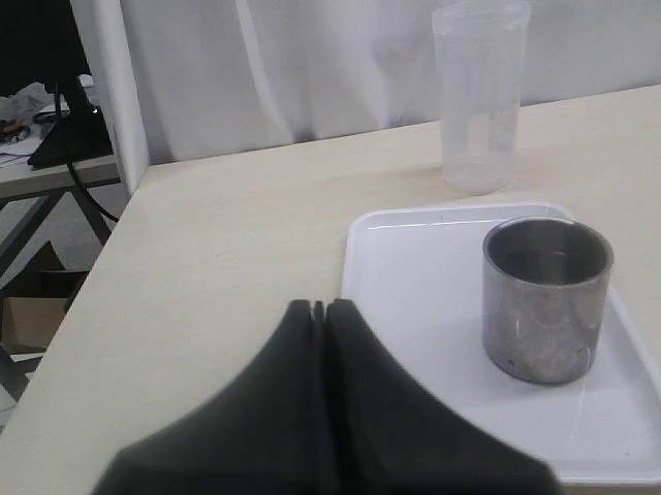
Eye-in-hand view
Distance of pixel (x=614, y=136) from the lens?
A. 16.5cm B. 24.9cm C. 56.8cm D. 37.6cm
C

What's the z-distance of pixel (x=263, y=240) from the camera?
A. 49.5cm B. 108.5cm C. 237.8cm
A

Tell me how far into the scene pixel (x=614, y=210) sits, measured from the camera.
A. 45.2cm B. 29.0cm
A

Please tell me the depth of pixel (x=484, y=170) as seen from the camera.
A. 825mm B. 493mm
B

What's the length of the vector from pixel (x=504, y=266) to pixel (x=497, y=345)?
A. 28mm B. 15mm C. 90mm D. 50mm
D

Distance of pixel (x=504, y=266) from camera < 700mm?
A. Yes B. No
A

